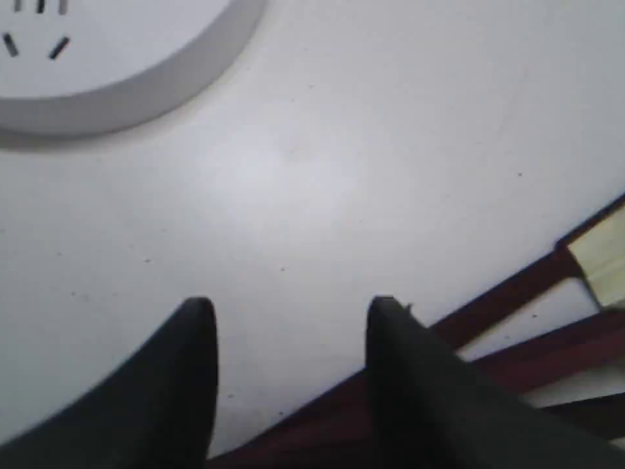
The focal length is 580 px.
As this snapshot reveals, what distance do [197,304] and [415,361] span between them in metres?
0.044

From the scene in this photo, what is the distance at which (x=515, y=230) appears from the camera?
19.6 centimetres

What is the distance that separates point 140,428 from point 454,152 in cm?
15.4

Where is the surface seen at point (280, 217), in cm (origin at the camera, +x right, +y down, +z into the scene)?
(-1.0, -0.5, 19.3)

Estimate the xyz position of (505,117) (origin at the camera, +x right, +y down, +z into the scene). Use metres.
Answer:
(0.065, -0.040, 0.202)

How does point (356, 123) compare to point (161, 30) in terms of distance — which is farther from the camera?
point (356, 123)

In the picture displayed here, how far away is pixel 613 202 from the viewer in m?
0.199

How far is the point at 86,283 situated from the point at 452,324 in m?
0.117

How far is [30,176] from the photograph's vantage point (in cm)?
19.0

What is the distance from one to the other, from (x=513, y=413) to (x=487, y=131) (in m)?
0.141

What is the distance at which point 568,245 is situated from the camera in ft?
0.639

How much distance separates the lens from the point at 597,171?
200mm

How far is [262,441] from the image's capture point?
180 mm

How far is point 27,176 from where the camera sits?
0.190 m

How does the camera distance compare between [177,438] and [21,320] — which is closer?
[177,438]

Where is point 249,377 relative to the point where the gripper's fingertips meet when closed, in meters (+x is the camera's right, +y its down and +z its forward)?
(-0.015, 0.022, 0.062)

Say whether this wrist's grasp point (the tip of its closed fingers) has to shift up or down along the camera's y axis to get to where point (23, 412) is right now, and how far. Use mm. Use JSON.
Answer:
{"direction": "down", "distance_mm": 32}

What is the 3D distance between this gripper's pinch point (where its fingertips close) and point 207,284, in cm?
7.2

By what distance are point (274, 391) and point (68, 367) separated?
0.064 meters

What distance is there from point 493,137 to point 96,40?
5.15 inches

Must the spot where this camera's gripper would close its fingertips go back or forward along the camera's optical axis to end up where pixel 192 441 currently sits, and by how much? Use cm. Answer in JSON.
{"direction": "back", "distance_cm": 2.7}

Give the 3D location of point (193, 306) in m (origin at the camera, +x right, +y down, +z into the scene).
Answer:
(-0.023, 0.014, 0.112)

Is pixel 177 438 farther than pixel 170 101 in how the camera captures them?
No

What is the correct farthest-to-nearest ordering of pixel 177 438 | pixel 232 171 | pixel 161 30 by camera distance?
pixel 232 171 > pixel 161 30 > pixel 177 438

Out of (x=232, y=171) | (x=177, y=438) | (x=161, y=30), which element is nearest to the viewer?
(x=177, y=438)

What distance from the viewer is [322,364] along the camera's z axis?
187mm

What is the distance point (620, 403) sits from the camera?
18.5 cm
